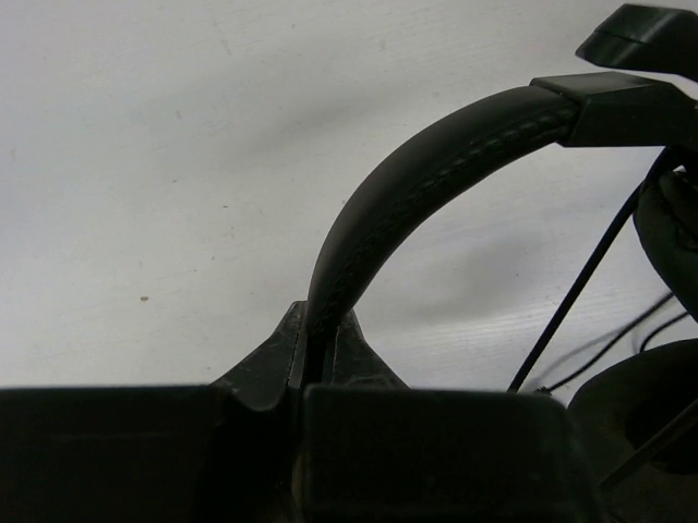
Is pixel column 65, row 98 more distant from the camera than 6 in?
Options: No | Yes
Yes
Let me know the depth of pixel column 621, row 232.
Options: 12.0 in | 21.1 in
12.0 in
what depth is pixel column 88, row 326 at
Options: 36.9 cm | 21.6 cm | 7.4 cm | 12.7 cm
36.9 cm
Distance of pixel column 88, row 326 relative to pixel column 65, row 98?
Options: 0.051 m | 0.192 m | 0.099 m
0.192 m
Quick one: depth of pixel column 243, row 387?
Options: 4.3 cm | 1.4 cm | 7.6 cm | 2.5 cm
7.6 cm
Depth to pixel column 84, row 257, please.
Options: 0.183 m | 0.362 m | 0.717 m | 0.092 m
0.362 m
